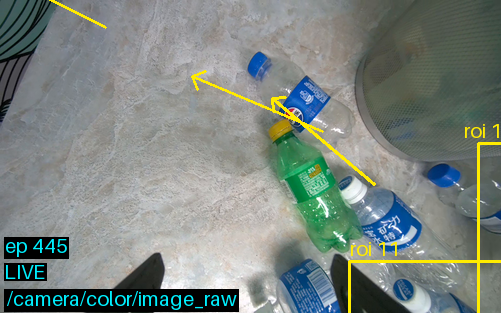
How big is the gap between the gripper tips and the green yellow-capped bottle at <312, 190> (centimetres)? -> 12.9 cm
